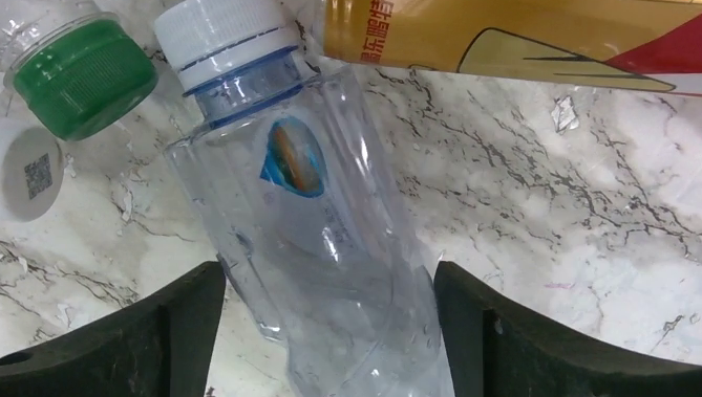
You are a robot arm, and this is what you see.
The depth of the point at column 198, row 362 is 0.12 metres.
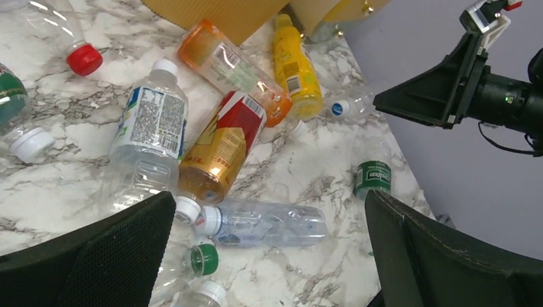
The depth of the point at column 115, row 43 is 0.43 metres.
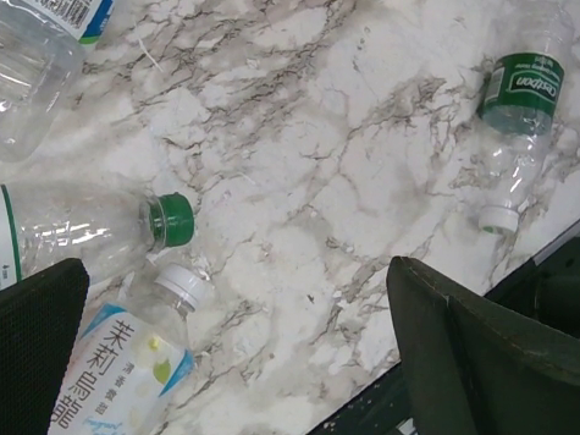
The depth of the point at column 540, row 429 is 0.08 metres.
